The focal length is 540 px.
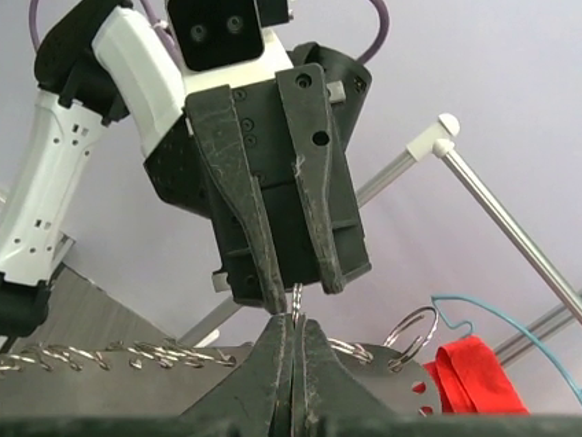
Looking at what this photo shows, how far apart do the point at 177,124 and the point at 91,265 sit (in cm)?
59.0

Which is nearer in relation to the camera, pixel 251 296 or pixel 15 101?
pixel 251 296

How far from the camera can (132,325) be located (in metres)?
0.875

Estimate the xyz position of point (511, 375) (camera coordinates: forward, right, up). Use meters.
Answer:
(0.961, 0.406, -0.289)

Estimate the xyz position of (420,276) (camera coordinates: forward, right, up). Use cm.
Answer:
(93.2, 22.6, -10.2)

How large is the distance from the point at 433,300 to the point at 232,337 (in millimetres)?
370

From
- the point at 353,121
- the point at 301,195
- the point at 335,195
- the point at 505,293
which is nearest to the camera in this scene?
the point at 301,195

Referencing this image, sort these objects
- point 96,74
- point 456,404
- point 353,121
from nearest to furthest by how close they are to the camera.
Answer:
point 353,121, point 96,74, point 456,404

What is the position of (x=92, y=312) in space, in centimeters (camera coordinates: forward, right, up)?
(83.0, -30.7, -14.6)

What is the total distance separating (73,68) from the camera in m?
0.526

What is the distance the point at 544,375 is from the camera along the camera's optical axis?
909 millimetres

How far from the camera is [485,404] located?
0.701 metres

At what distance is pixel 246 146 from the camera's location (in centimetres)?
25.7

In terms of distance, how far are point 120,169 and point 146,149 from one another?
1.509ft

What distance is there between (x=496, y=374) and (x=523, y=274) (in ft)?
0.880

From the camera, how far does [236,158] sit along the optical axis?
236mm

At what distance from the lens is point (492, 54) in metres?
0.768

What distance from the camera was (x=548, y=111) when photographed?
80.2 cm

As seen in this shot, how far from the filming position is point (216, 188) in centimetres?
24.1

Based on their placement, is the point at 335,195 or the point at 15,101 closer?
the point at 335,195

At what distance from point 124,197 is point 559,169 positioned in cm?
68.6

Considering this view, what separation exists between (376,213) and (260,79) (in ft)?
2.065
